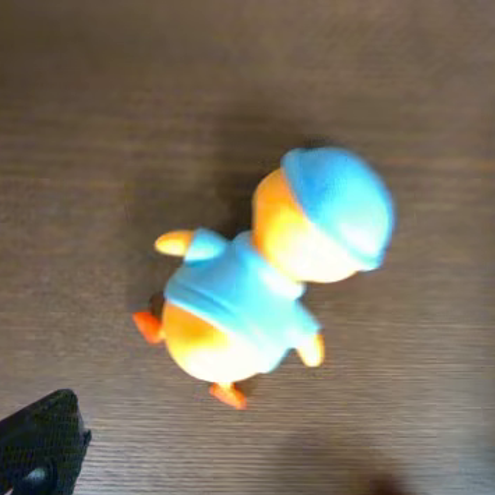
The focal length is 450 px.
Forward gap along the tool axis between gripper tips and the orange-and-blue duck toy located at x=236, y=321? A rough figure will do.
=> 7cm
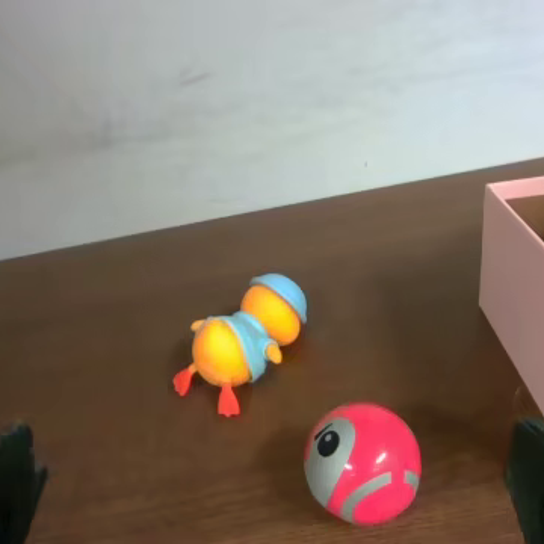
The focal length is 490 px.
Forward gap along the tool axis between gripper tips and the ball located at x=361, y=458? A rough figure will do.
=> 9cm
